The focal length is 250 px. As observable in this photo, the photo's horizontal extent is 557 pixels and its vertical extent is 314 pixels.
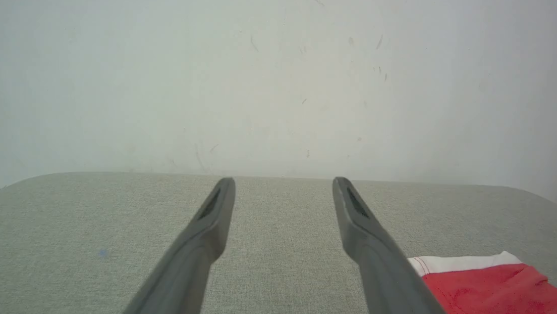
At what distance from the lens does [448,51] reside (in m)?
0.542

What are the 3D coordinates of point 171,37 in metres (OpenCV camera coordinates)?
(-0.212, -0.237, 0.507)

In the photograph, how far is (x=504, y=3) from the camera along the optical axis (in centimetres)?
50.3

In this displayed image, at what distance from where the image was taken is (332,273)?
0.259 meters

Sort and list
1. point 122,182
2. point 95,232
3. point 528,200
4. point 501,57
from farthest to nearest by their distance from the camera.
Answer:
point 501,57, point 528,200, point 122,182, point 95,232

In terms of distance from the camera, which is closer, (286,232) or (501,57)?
(286,232)

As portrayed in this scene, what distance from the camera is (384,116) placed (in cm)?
60.3

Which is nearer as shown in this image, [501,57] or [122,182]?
[122,182]

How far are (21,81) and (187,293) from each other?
72.0 centimetres

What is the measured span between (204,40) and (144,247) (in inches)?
16.06

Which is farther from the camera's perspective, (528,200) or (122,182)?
(528,200)

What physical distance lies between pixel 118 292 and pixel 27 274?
0.101 m

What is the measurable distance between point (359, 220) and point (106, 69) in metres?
0.622

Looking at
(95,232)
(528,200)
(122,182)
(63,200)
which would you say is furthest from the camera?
(528,200)

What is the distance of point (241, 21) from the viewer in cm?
49.9

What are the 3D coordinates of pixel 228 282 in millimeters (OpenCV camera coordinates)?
(-50, 125, 243)

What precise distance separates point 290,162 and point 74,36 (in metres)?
0.522

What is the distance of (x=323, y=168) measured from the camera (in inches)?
25.82

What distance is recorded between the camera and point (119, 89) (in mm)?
546

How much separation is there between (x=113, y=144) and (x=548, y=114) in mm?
1159

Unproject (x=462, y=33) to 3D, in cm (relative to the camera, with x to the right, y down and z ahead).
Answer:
(41.3, -27.8, 52.7)

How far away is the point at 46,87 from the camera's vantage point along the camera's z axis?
21.05 inches

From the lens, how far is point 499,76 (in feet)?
1.881
